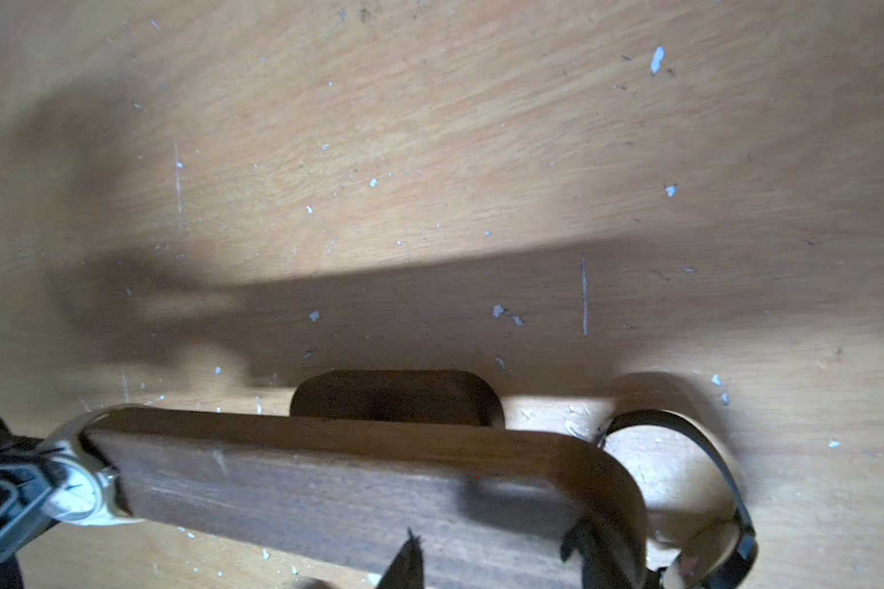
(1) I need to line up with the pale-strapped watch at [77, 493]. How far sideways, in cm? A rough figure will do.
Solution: left by 19
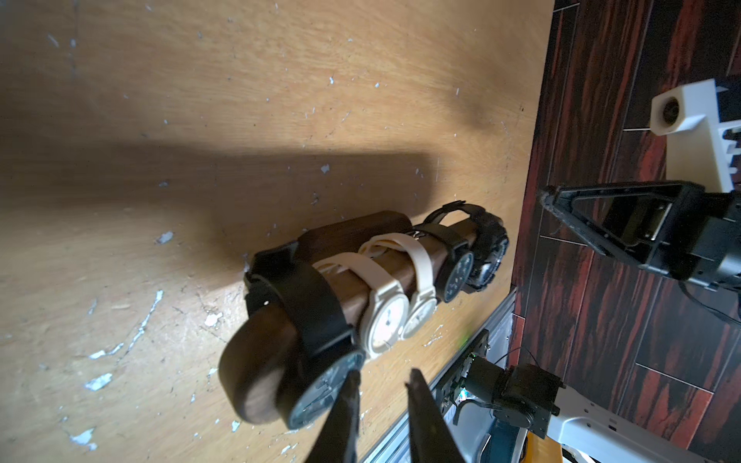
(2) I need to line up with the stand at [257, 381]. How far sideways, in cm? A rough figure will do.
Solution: left by 4
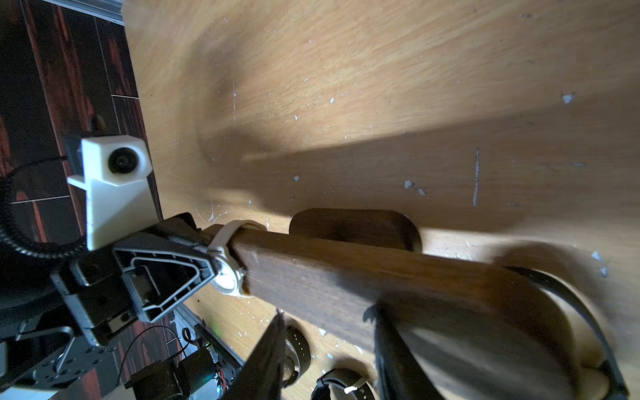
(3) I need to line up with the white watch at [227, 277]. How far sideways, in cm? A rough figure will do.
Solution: left by 7
